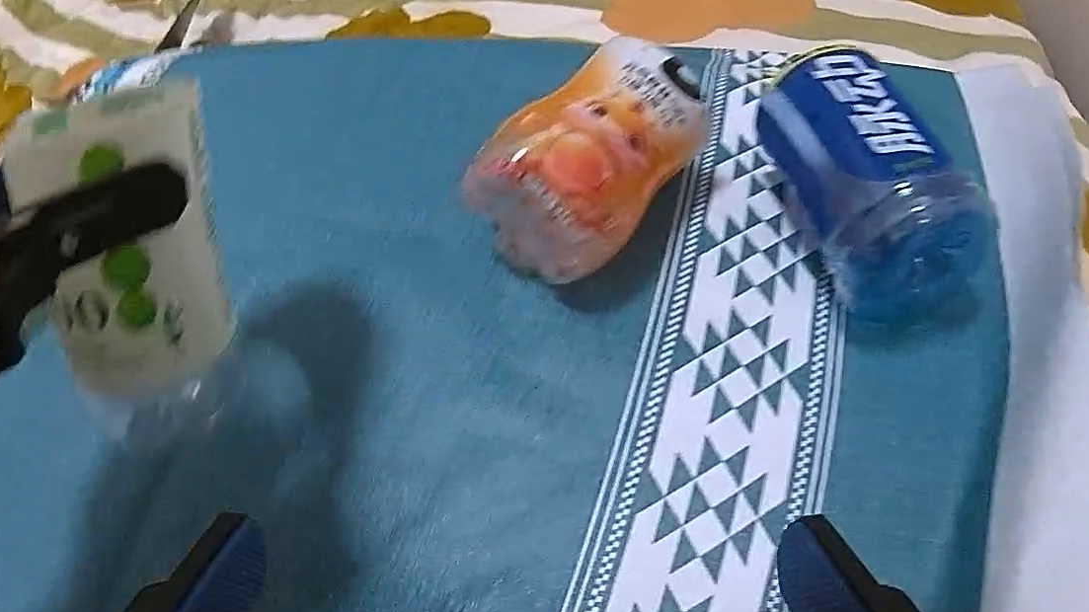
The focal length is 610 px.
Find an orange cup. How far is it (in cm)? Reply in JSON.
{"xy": [586, 181], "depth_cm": 18.1}
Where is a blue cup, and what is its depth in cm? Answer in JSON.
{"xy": [873, 181], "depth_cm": 15.9}
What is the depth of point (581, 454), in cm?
19.5
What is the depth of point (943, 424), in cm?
17.3
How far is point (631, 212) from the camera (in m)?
0.196
